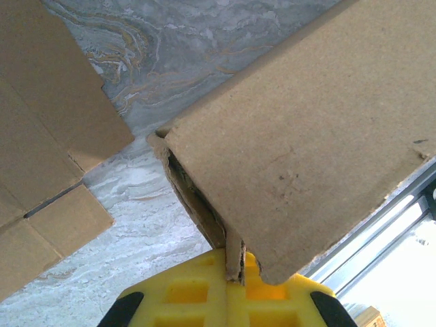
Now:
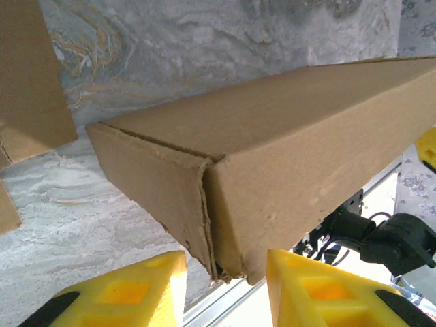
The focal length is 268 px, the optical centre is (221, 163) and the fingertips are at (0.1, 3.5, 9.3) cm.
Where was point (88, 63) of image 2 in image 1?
[124, 67]
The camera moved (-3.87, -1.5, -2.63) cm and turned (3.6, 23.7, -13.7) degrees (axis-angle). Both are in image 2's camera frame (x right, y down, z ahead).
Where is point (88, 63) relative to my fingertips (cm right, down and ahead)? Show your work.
Match in image 1: (124, 67)
Lens distortion: small
Corrected for the turn = (124, 67) rotated by (-3.6, -23.7, 13.7) degrees = (7, 23)
Shift in x = 7 - 88 = -81 px
Pixels from centre = 7 - 221 = -214 px
Depth = (focal length * move right - pixels from centre * move ahead) / shift = (268 * (-3.87) - (-214) * (-2.63)) / (-81) = (-1037.16 - 562.82) / (-81) = -1599.98 / (-81) = 19.8 cm
Right of the camera = (x - centre x) * depth / focal length = (88 - 221) * 19.8 / 268 = -9.8 cm
Down from the camera = (y - centre y) * depth / focal length = (63 - 163) * 19.8 / 268 = -7.4 cm
From the fingertips = (right, down, depth) - fingertips = (-9.8, -7.4, 19.8) - (0.1, 3.5, 9.3) = (-9.9, -10.9, 10.5) cm
If I closed now, would that point be between the fingertips? no
